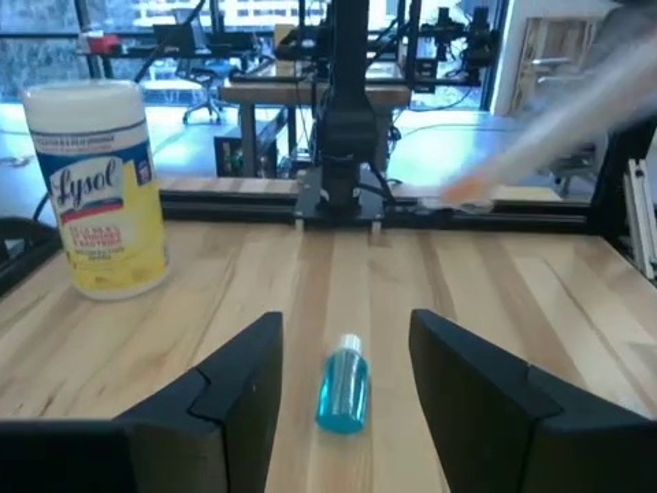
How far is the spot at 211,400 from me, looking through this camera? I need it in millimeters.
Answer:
Its depth is about 62 millimeters.
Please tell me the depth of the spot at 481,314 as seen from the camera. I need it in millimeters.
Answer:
Roughly 453 millimeters.
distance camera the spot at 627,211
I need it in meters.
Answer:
Approximately 0.561 meters.
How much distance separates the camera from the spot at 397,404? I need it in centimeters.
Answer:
Close to 34.7 centimeters.
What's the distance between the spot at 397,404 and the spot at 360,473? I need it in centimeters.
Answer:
Roughly 6.8 centimeters.
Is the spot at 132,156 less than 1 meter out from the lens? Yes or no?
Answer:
Yes
